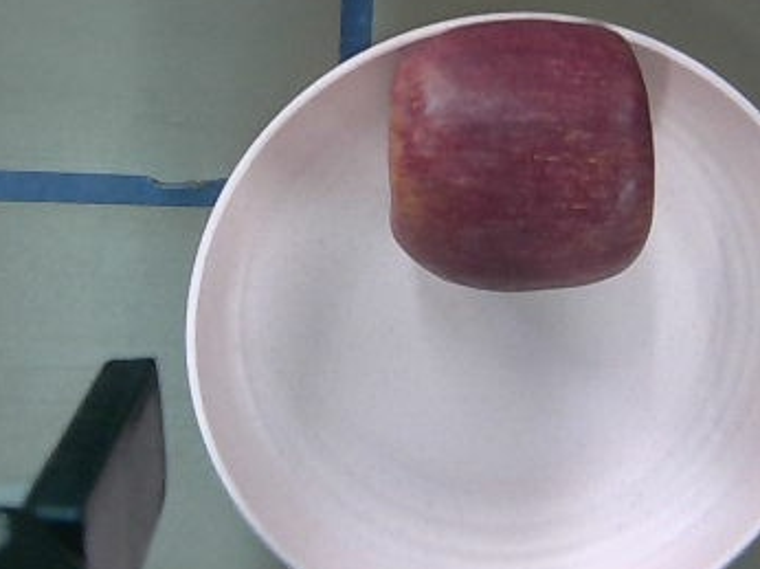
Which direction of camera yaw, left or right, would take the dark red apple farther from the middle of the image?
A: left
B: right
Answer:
A: left
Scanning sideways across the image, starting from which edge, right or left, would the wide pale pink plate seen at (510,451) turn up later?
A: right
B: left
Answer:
B: left
